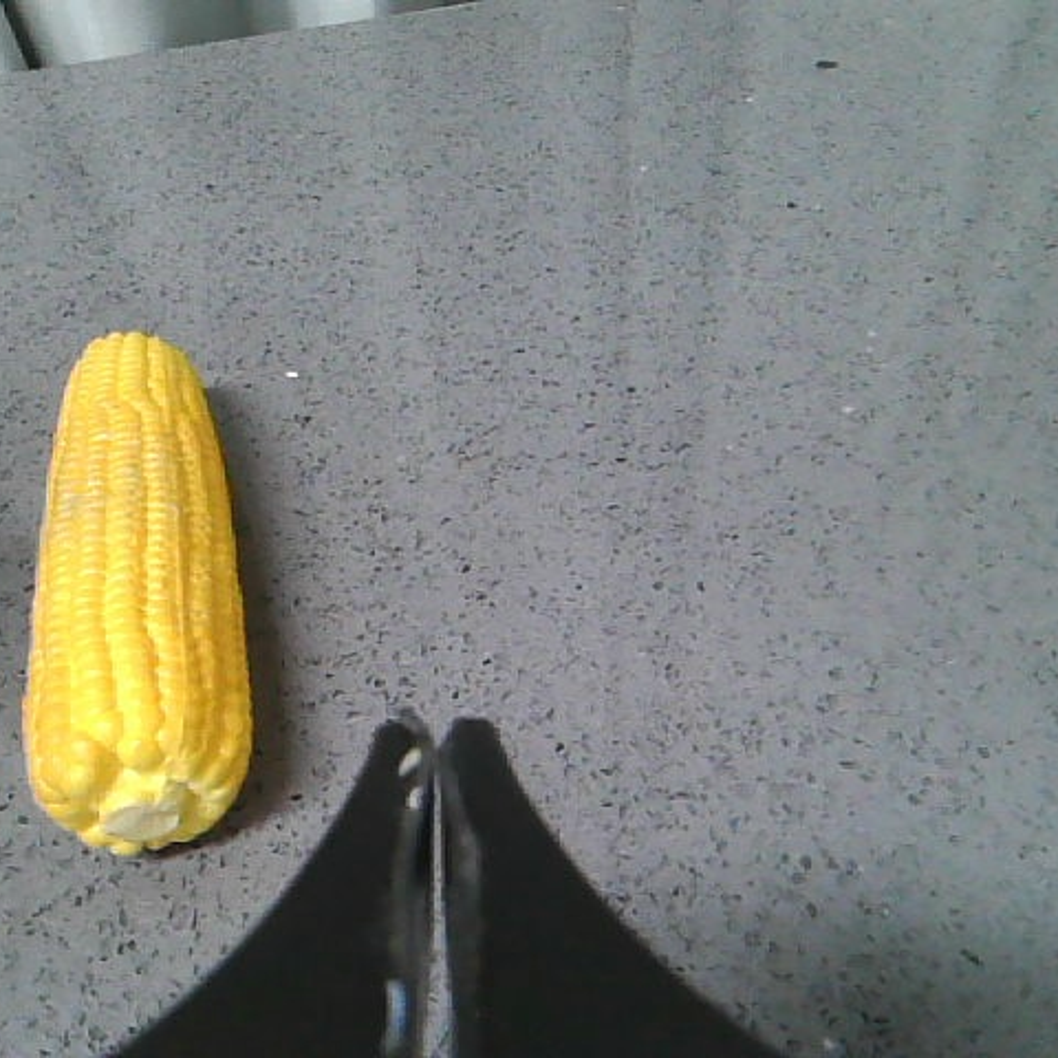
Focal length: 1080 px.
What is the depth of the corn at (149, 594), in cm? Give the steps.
Real size ≈ 4.7 cm
Edges: (36, 594), (239, 594)
Size in the image = 239 − 36 = 203 px
Depth = focal length × real size ÷ size in the image = 1080 × 4.7 ÷ 203 = 25.0 cm
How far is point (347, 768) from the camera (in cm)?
26.8
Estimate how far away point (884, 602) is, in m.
0.283
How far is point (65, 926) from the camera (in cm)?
24.9
